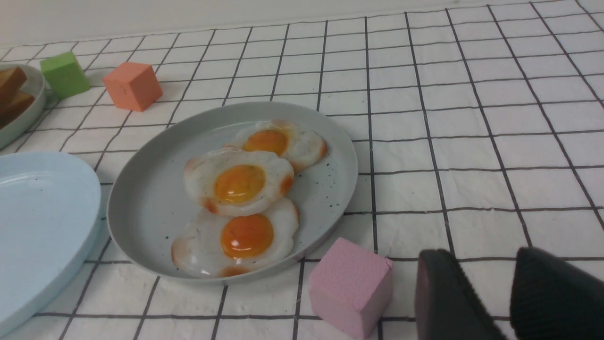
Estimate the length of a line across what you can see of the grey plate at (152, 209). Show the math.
Physical span ~ 18.4 cm
Endpoints: (109, 227), (357, 161)
Span in the image = sqrt((357 - 109)**2 + (227 - 161)**2) = 257 px
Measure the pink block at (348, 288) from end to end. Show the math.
Physical span ~ 4.8 cm
Endpoints: (329, 323), (371, 251)
Span in the image = sqrt((371 - 329)**2 + (323 - 251)**2) = 83 px
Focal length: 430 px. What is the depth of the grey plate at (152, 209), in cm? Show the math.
Distance = focal length * physical span / span in the image = 430 * 18.4 / 257 = 30.8 cm
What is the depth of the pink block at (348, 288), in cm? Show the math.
Distance = focal length * physical span / span in the image = 430 * 4.8 / 83 = 24.9 cm
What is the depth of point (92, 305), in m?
0.280
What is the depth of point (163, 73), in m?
0.500
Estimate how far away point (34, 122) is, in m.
0.451
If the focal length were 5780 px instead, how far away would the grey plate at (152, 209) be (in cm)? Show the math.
Distance = focal length * physical span / span in the image = 5780 * 18.4 / 257 = 413.8 cm
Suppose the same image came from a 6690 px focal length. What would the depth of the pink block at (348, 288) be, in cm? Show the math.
Distance = focal length * physical span / span in the image = 6690 * 4.8 / 83 = 386.9 cm
